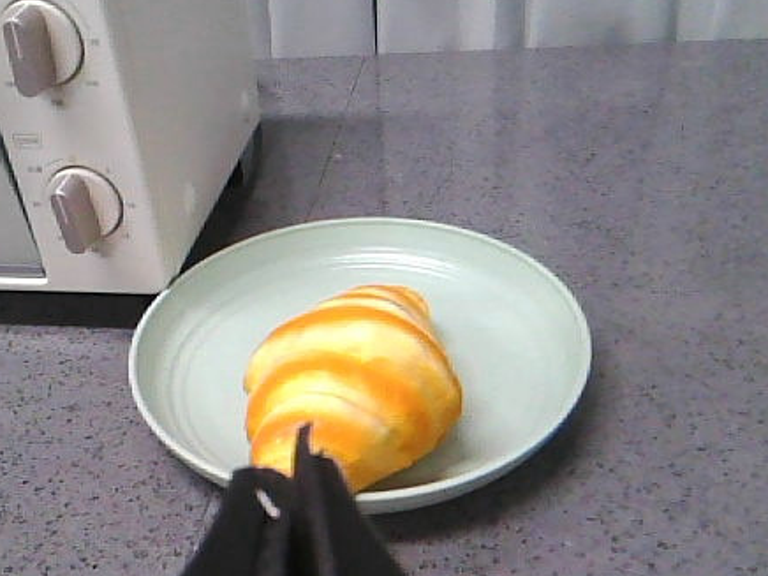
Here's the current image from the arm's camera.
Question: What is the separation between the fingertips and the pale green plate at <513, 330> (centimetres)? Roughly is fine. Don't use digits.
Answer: thirty centimetres

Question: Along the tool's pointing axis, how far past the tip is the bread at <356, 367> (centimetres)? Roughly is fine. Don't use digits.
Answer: eighteen centimetres

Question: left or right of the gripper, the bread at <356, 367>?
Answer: right

